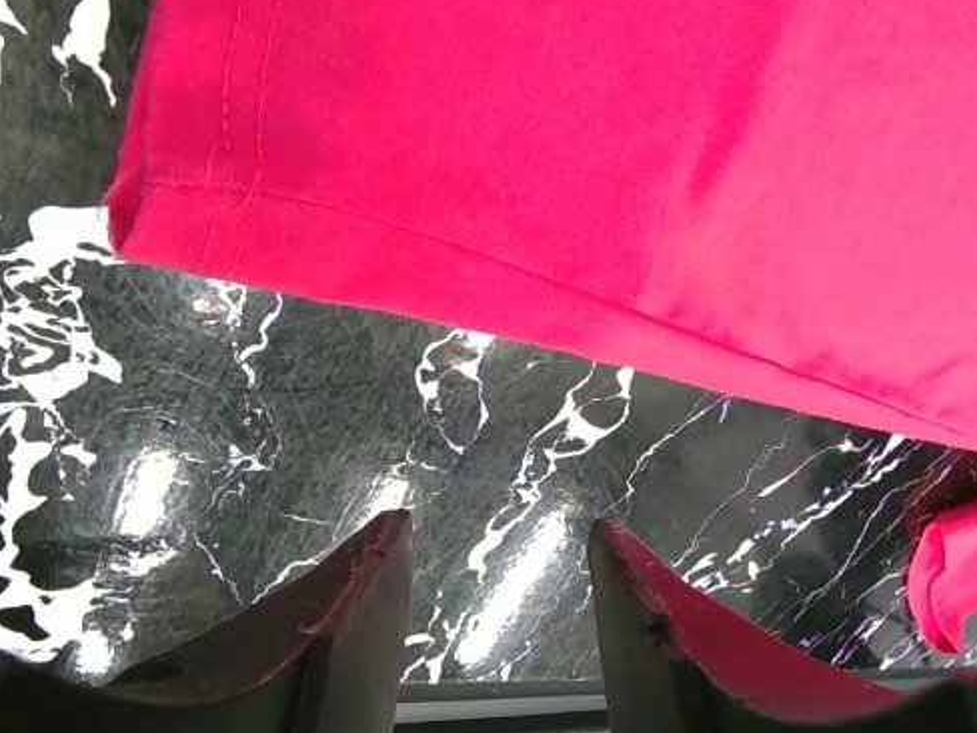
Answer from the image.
(1) Give the lateral move that would center the gripper on the crimson cloth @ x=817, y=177. Tell me briefly.
Solution: From here, 0.08 m to the right.
(2) What's the forward offset of the crimson cloth from the fingertips along the tool axis? Tell me briefly.
Solution: That'd be 0.10 m.
